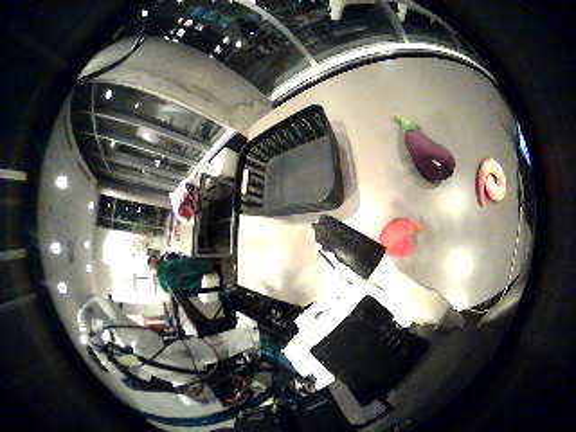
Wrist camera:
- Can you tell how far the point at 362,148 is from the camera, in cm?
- I'd estimate 34.8 centimetres.
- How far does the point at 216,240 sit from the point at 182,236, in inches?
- Somewhere around 25.0 inches.
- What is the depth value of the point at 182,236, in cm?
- About 155.4 centimetres from the camera.
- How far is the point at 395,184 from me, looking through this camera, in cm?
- It's roughly 28.2 centimetres from the lens.
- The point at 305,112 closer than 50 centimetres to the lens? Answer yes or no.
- Yes.
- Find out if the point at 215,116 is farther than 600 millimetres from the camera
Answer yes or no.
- Yes.
